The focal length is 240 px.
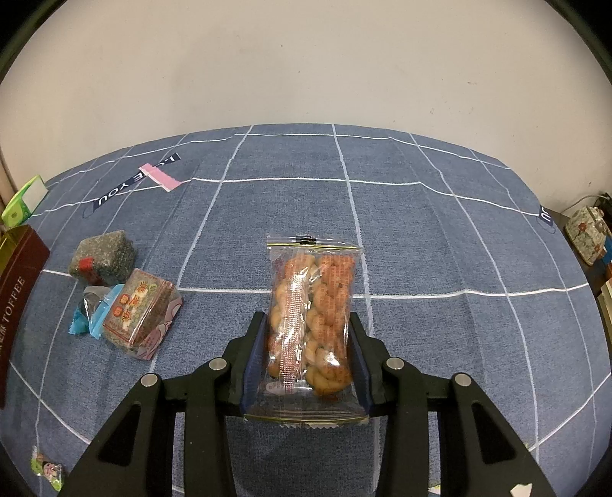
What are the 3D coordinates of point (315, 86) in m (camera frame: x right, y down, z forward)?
(0.017, -0.257, 0.281)

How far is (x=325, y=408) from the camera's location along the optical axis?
0.088 meters

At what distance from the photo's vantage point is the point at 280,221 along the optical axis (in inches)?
7.14

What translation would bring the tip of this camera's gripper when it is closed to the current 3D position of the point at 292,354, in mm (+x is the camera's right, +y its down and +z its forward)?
(-7, 5, -32)

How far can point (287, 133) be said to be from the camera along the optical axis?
0.971ft

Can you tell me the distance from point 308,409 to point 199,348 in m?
0.069

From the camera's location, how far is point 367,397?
0.214 ft

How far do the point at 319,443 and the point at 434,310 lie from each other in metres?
0.104

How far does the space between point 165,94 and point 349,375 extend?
0.455 metres

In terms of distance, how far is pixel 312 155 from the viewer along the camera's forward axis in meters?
0.252

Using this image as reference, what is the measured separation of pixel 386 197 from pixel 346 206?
1.73 inches

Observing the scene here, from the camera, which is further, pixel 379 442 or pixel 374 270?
pixel 374 270

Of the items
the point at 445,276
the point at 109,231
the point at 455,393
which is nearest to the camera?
the point at 455,393

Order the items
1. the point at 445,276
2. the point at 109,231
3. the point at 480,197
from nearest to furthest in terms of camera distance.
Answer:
the point at 445,276 → the point at 109,231 → the point at 480,197

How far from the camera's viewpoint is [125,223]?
0.608ft

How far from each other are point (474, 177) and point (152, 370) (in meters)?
0.391

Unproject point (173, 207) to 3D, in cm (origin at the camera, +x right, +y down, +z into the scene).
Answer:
(-12.4, -5.0, 19.6)

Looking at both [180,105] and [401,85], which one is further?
[180,105]

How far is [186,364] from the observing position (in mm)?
111

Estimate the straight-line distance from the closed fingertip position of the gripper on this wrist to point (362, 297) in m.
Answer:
0.038

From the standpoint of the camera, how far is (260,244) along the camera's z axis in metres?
0.166

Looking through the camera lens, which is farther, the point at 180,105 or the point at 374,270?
the point at 180,105

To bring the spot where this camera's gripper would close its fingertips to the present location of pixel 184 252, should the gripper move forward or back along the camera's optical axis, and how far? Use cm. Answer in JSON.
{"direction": "forward", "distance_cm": 3.2}

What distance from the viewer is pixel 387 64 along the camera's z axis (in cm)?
24.3

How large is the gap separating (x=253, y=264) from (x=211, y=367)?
0.295 ft

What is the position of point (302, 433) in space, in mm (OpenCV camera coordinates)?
(-1, 83, 91)

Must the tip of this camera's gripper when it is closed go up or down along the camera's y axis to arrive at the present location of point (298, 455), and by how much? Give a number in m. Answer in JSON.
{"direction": "down", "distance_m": 0.056}
